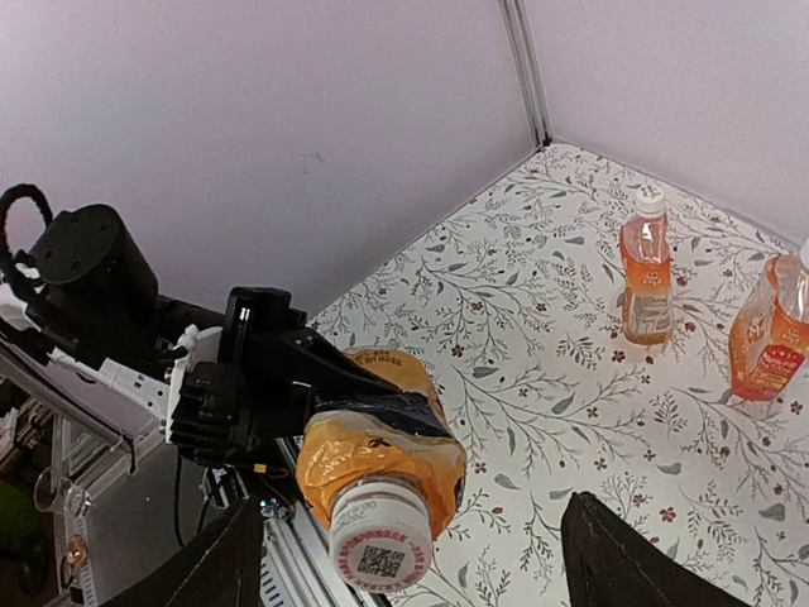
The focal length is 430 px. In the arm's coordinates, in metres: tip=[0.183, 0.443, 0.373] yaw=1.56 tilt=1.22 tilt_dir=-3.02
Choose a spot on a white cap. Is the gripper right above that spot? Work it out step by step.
White cap: pixel (381, 536)
Spot straight below the gripper: (540, 591)
Error right in the image ≈ -0.016 m
Error up in the image ≈ 0.001 m
Image right, in the arm's axes = (cos(yaw), sin(yaw)) = (cos(1.56), sin(1.56)) = (0.011, 1.000)
Image up, in the arm's axes = (-sin(yaw), cos(yaw)) = (-1.000, 0.011)
Move = error right × image right + error up × image up = -0.016 × (0.011, 1.000) + 0.001 × (-1.000, 0.011) = (-0.001, -0.016) m
Target = tip + move = (0.183, 0.443) + (-0.001, -0.016) = (0.182, 0.427) m
Distance to move = √((-0.001)² + (-0.016)²) = 0.016 m
Lined up (within 0.02 m)? 0.016 < 0.02, so yes
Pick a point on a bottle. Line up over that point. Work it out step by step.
Bottle: pixel (645, 247)
Spot straight below the gripper: (540, 591)
Error right in the image ≈ 0.170 m
Error up in the image ≈ 0.261 m
Image right, in the arm's axes = (cos(yaw), sin(yaw)) = (cos(1.56), sin(1.56)) = (0.011, 1.000)
Image up, in the arm's axes = (-sin(yaw), cos(yaw)) = (-1.000, 0.011)
Move = error right × image right + error up × image up = 0.170 × (0.011, 1.000) + 0.261 × (-1.000, 0.011) = (-0.259, 0.173) m
Target = tip + move = (0.183, 0.443) + (-0.259, 0.173) = (-0.076, 0.616) m
Distance to move = √((-0.259)² + 0.173²) = 0.311 m
Lined up before moving (within 0.02 m)? 0.311 ≥ 0.02, so no
